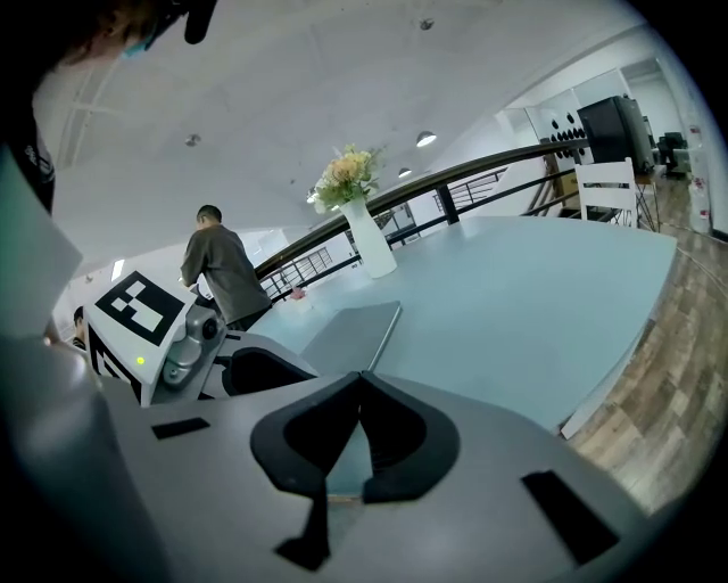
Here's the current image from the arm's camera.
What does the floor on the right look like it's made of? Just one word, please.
Wood

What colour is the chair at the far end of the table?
The chair is white.

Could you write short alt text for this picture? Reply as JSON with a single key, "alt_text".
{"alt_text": "Fisheye view over a gripper of a pale table with a vase of flowers, with a person standing near a railing."}

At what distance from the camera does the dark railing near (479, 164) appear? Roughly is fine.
714 mm or so.

